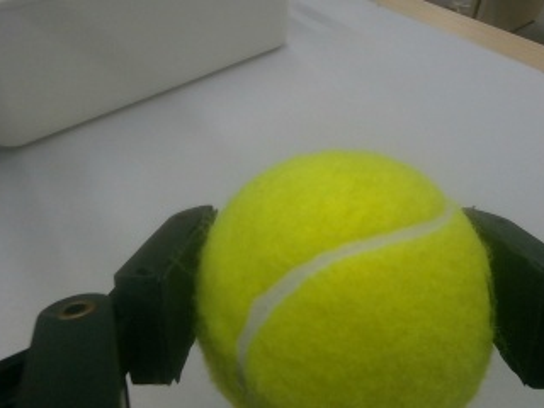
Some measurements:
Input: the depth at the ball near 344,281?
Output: ~6.3 centimetres.
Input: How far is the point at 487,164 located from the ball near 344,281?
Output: ~23.4 centimetres.
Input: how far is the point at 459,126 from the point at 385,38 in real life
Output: ~15.3 centimetres.
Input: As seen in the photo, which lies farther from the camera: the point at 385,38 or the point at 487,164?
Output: The point at 385,38.
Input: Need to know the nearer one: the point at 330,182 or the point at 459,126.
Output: The point at 330,182.
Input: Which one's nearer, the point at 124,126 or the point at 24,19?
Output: The point at 24,19.
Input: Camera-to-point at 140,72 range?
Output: ~29.6 centimetres.
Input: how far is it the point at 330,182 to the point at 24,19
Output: ~25.2 centimetres.
